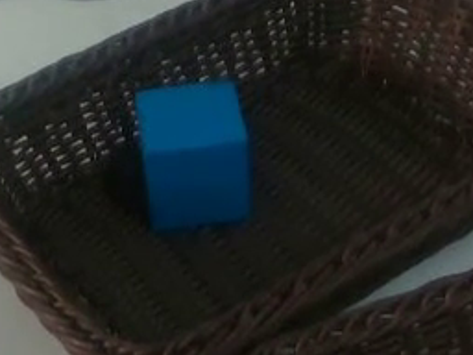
Prompt: Measure the width of the blue cube at (193, 154) from the image. No need to be exact. Don't use digits.
Response: Forty-nine millimetres.

Prompt: Find the depth of the blue cube at (193, 154). No need to be exact. Don't use digits.
Response: Five hundred twenty-two millimetres.

